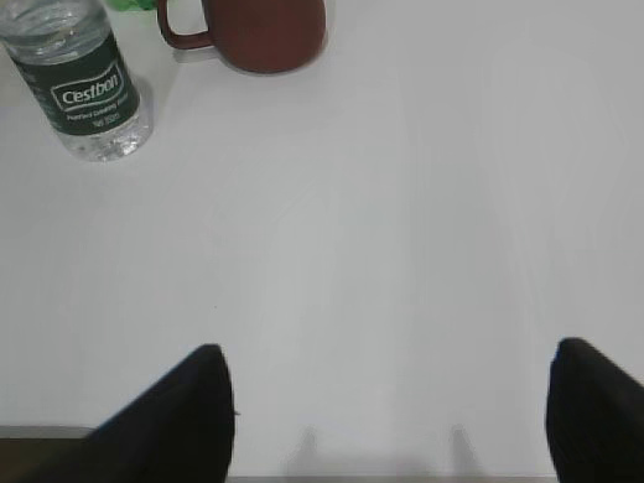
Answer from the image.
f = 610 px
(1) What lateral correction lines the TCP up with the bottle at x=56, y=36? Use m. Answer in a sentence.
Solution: In the left-right direction, the bottle at x=56, y=36 is displaced from the claw by 0.181 meters left.
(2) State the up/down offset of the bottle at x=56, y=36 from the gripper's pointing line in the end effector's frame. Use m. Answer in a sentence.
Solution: In the wrist camera image, the vertical offset of the bottle at x=56, y=36 from the gripper's pointing line is 0.047 meters up.
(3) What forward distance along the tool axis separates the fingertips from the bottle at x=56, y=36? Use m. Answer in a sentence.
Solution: The forward offset of the bottle at x=56, y=36 from the gripper's fingertips along the tool axis is 0.266 meters.
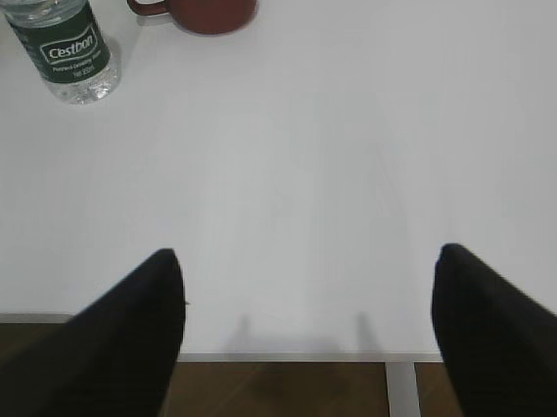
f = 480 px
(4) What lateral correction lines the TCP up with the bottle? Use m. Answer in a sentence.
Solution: In the left-right direction, the bottle is displaced from the claw by 0.181 meters left.
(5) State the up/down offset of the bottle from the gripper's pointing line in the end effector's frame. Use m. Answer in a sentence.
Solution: In the wrist camera image, the vertical offset of the bottle from the gripper's pointing line is 0.047 meters up.
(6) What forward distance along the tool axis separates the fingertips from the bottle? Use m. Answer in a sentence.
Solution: The forward offset of the bottle from the gripper's fingertips along the tool axis is 0.266 meters.
